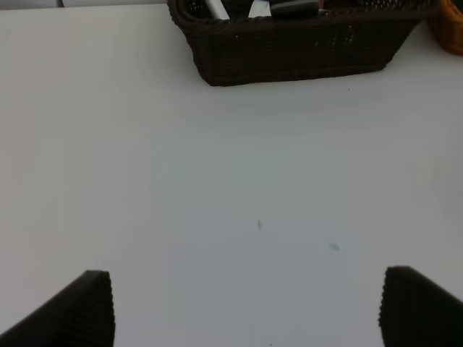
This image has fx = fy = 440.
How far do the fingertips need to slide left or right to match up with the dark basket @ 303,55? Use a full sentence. The side-to-side move that centers the gripper on the dark basket @ 303,55 is 0.071 m to the right.
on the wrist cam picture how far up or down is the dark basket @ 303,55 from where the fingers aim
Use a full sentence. In the end effector frame, the vertical misalignment between the approach axis and the dark basket @ 303,55 is 0.010 m up.
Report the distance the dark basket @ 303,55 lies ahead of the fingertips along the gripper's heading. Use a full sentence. Measured along the approach axis, the fingertips are short of the dark basket @ 303,55 by 0.378 m.
